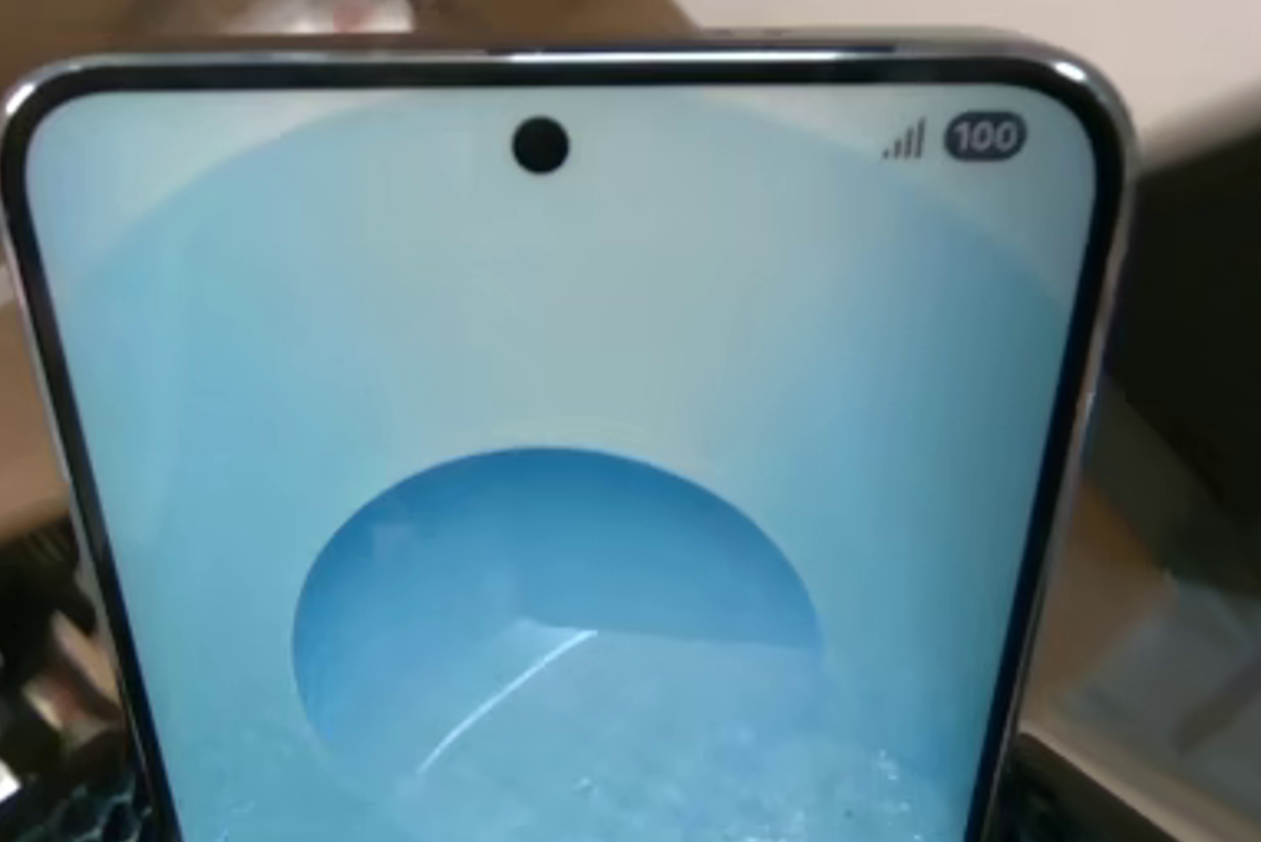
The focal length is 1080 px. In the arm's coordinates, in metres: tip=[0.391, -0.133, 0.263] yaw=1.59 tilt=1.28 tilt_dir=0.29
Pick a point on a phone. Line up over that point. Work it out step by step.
Phone: at (569, 345)
Where the gripper would land: (542, 797)
Error right in the picture ≈ 0.027 m
Error up in the picture ≈ 0.023 m
Picture right, in the arm's axes = (cos(yaw), sin(yaw)) = (cos(1.59), sin(1.59)) = (-0.019, 1.000)
Picture up, in the arm's axes = (-sin(yaw), cos(yaw)) = (-1.000, -0.019)
Move = error right × picture right + error up × picture up = 0.027 × (-0.019, 1.000) + 0.023 × (-1.000, -0.019) = (-0.024, 0.027) m
Target = tip + move = (0.391, -0.133) + (-0.024, 0.027) = (0.367, -0.106) m
Length of the move = √((-0.024)² + 0.027²) = 0.036 m
Lined up to begin with (within 0.02 m)? 0.036 ≥ 0.02, so no
